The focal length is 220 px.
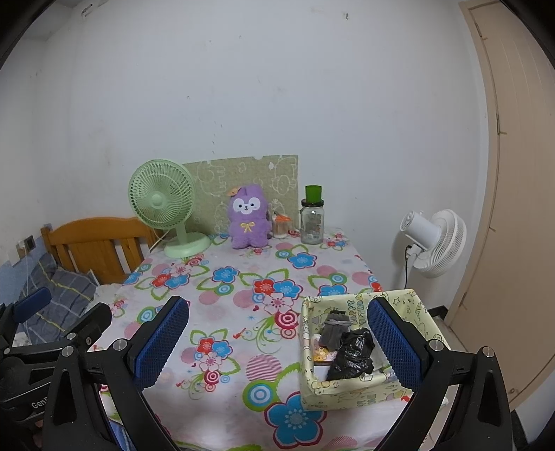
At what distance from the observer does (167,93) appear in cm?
62.7

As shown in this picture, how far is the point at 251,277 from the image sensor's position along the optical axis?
543 mm

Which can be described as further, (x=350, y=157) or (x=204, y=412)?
(x=350, y=157)

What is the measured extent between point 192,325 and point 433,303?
1.372 m

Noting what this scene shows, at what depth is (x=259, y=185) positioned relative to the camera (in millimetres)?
779

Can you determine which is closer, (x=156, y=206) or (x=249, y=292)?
(x=249, y=292)

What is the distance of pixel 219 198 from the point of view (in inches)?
31.06

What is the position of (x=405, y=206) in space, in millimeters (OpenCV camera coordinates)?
(552, -87, 821)

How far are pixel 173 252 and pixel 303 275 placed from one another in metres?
0.438

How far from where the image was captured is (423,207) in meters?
0.824

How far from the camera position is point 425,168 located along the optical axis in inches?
30.03

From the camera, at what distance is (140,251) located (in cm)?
82.5

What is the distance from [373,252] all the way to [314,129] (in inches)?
22.80

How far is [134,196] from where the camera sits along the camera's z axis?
1.783ft

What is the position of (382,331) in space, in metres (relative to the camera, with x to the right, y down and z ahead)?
(0.050, 0.049, 0.085)

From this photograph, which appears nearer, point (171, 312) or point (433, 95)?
point (171, 312)

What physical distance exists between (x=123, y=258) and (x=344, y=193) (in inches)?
40.53

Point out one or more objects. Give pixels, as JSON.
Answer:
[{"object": "beige door", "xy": [518, 207]}]
